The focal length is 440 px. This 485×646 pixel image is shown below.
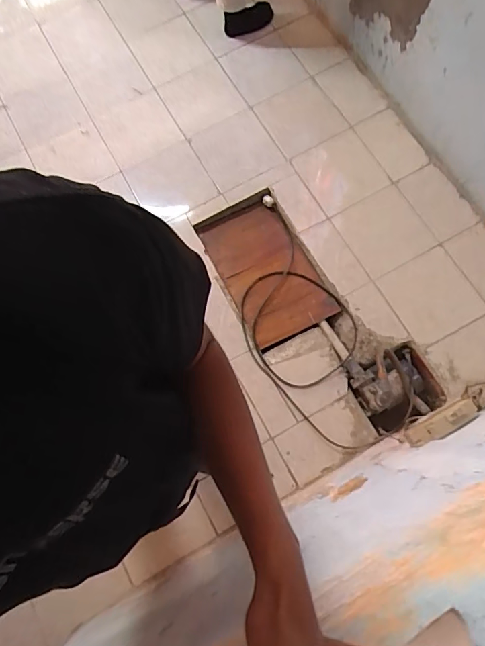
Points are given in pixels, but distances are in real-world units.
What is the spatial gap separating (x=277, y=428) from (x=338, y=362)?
1.005 feet

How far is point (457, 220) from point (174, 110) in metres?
1.232

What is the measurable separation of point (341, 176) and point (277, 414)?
1.056 metres

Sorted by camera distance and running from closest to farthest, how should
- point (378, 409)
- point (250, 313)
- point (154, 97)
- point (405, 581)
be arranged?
point (405, 581) → point (378, 409) → point (250, 313) → point (154, 97)

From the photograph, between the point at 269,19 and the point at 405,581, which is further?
the point at 269,19

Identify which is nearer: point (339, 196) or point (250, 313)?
point (250, 313)

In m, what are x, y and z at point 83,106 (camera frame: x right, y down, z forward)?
(-0.663, -0.904, 1.823)

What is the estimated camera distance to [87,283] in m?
1.700

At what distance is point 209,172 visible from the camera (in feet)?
5.510

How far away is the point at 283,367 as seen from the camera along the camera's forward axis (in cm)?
150.4

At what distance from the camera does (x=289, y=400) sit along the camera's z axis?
1476 mm

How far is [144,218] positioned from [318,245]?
63.9cm

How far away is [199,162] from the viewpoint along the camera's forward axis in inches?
66.39

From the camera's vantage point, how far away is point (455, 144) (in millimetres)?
1640

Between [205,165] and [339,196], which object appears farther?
[339,196]

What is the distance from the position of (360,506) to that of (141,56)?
1965 mm

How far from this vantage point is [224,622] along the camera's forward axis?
0.691 meters

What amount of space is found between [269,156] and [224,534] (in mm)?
1393

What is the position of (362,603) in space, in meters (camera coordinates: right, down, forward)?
(0.137, 0.320, 0.498)

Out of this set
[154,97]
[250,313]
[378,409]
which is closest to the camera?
[378,409]

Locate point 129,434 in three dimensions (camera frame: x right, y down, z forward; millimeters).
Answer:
(-334, 330, 1299)

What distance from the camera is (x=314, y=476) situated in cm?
138.1

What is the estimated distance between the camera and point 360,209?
1.621m
